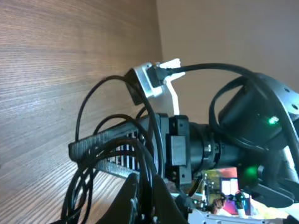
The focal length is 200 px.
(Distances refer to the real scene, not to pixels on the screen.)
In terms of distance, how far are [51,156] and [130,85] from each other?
0.590 feet

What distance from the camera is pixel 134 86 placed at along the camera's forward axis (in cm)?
22.8

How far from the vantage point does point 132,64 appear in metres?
0.598

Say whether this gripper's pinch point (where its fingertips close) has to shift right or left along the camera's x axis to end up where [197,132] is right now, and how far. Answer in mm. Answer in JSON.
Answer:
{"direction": "right", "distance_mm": 54}

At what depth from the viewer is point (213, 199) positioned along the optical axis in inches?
85.39

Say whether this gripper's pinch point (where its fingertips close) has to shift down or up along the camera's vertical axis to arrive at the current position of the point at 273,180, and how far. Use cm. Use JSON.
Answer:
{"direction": "down", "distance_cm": 4.2}

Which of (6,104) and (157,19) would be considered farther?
(157,19)

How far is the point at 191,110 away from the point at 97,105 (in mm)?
582

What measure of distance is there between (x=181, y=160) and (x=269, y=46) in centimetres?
79.7

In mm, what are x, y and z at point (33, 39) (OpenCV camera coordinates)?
(-167, -104, 286)

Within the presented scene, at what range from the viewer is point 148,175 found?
0.093 meters

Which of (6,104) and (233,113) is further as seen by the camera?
(6,104)

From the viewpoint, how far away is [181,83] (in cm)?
91.0

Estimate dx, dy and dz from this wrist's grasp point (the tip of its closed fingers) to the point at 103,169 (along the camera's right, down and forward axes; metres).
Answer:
(-0.037, 0.015, 0.074)

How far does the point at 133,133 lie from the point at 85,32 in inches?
11.91

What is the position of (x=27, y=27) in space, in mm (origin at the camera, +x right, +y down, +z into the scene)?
(-171, -119, 278)

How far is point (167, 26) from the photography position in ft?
2.869

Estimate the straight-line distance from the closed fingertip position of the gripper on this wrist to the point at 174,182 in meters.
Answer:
0.096

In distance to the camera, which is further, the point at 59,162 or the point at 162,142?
the point at 59,162

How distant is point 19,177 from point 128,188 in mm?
249

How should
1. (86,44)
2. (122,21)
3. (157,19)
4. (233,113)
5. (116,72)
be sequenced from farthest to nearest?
(157,19), (122,21), (116,72), (86,44), (233,113)

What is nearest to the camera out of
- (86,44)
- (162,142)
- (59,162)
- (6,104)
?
(162,142)

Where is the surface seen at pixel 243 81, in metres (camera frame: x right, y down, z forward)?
(0.096, -0.031, 0.206)

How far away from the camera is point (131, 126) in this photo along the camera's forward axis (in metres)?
0.178

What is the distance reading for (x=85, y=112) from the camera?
38.7 cm

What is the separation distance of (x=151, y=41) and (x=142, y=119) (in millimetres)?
648

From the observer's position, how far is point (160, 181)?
0.083 metres
